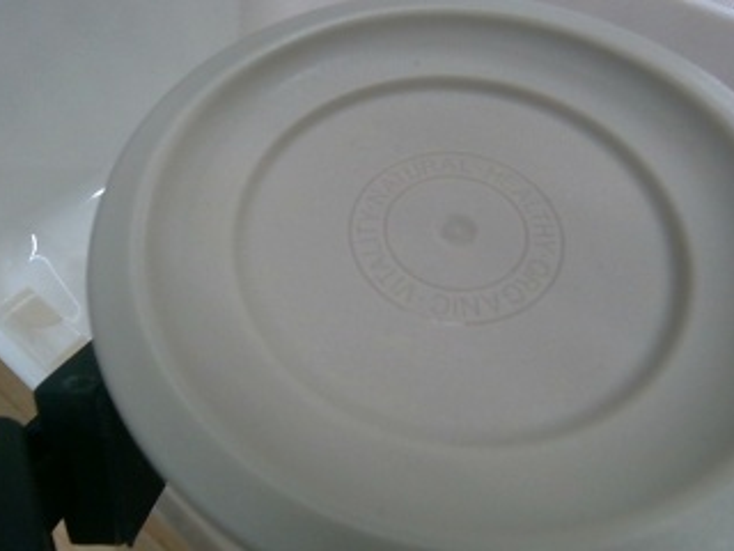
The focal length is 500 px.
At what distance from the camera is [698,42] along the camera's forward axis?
0.112m

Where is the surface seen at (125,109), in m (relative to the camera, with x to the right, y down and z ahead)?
(-0.084, -0.058, 0.175)

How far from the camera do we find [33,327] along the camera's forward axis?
0.147m

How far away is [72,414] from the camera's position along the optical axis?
63 millimetres

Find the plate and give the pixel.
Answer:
(455, 265)

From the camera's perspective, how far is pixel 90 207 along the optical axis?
177 mm

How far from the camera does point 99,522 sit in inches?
2.62

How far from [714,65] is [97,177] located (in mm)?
189

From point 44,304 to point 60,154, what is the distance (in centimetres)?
4.9

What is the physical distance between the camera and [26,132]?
15.2 centimetres

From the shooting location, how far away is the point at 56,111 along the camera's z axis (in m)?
0.156

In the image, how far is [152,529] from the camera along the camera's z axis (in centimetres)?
11.2

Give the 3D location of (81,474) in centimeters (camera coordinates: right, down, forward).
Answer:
(-3.7, 2.6, 6.5)
